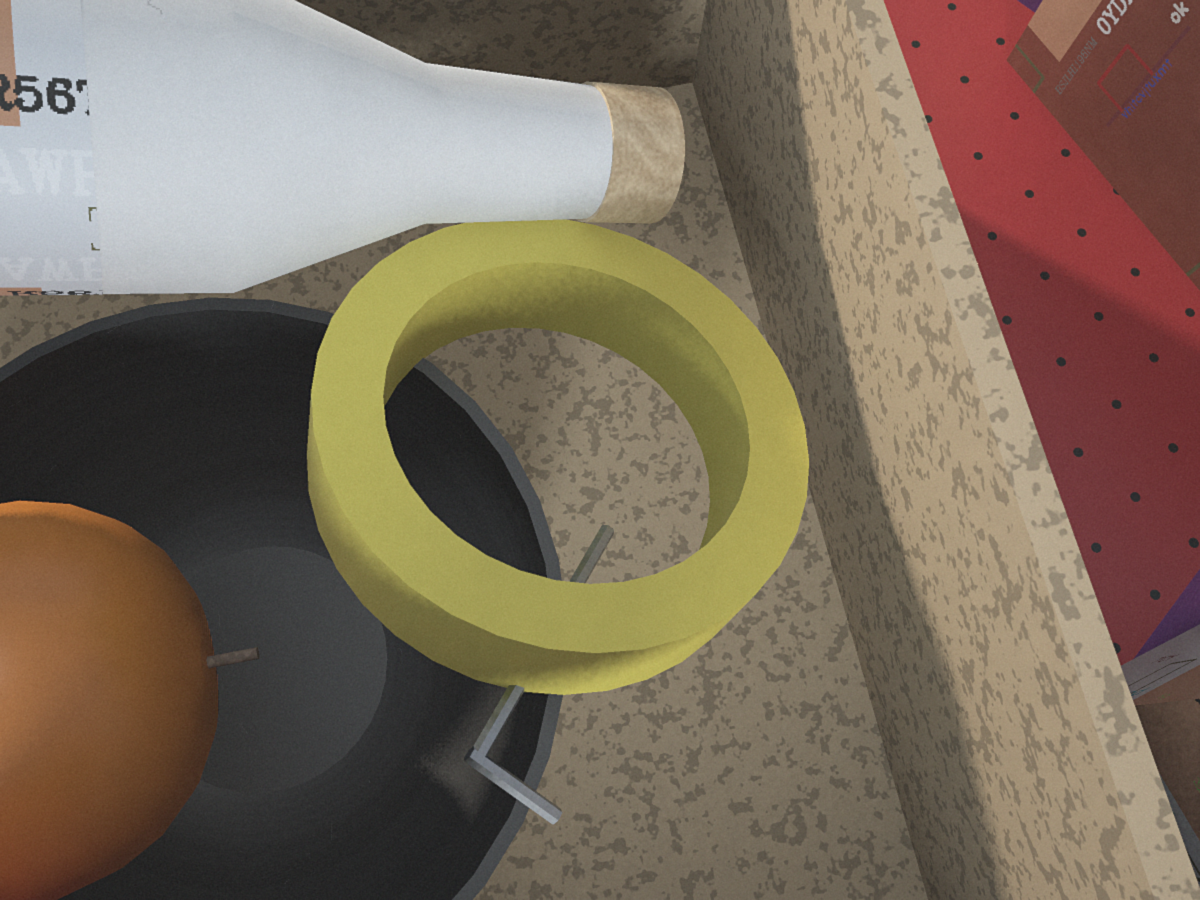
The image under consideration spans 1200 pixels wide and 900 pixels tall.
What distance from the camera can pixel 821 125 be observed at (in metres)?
0.224

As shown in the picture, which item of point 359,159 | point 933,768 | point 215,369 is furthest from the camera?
point 215,369

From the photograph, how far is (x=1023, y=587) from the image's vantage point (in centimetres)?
17.5

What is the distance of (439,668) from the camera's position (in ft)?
0.878

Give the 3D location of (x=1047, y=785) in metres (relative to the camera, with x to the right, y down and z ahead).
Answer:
(0.077, 0.058, 0.181)

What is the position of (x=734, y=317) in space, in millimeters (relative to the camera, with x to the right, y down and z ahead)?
(30, -30, 238)

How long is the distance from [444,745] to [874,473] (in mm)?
121

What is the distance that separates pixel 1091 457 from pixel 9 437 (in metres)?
0.281

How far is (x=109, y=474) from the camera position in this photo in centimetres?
26.6

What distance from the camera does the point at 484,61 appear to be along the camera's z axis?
0.973 feet

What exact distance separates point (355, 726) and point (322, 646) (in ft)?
0.073

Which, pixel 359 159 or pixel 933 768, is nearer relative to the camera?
pixel 359 159

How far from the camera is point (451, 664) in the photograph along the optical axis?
0.203m

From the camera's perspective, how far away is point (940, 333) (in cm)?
18.6

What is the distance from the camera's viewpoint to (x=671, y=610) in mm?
197

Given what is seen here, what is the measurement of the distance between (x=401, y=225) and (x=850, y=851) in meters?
0.186

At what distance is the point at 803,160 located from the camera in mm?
240

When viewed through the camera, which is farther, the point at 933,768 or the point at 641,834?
the point at 641,834

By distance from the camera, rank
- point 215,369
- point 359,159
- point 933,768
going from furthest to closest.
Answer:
1. point 215,369
2. point 933,768
3. point 359,159

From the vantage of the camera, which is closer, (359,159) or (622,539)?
(359,159)

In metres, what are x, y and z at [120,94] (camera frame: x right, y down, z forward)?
(-0.076, -0.056, 0.168)

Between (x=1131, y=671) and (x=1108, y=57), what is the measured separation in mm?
170

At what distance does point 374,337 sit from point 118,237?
0.050 metres
